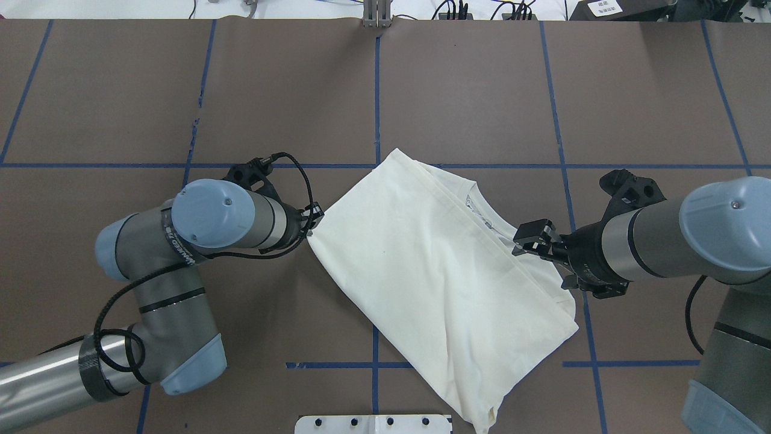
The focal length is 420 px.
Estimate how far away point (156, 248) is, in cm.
48.2
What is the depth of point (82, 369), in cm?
46.1
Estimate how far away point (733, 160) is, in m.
0.91
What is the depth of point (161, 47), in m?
1.01
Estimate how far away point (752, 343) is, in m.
0.38
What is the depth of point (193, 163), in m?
0.90
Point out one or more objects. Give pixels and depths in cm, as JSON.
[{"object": "aluminium frame post", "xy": [376, 13], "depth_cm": 99.5}, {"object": "black labelled box", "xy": [588, 10], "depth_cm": 111.8}]
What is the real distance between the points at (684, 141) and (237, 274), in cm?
99.4
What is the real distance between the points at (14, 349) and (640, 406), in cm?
111.8
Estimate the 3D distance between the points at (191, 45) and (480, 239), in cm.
81.8
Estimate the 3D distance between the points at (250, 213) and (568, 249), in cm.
38.5
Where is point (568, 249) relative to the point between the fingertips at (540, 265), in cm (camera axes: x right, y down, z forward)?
-0.9, -3.3, -11.8
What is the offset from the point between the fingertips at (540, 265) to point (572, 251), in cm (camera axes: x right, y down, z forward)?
-0.8, -3.2, -12.9
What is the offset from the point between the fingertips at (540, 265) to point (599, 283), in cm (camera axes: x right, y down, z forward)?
2.0, 0.5, -13.7
